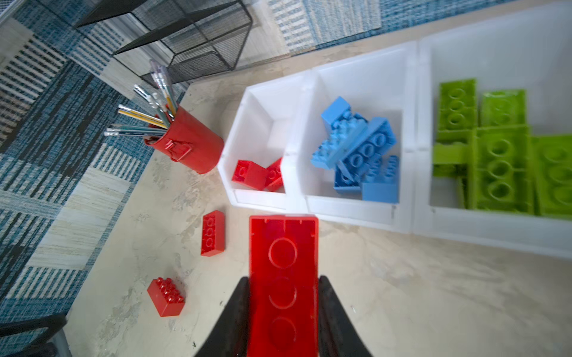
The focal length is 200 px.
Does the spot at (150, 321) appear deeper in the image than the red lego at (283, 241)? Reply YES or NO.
YES

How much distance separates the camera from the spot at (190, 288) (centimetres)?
Approx. 33.3 cm

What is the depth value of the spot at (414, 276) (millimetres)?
Approx. 198 mm

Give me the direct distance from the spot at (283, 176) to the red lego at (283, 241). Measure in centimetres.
Approx. 15.1 cm

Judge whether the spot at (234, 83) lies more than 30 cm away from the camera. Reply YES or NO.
YES

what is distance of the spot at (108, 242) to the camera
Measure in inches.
Approx. 20.8 in

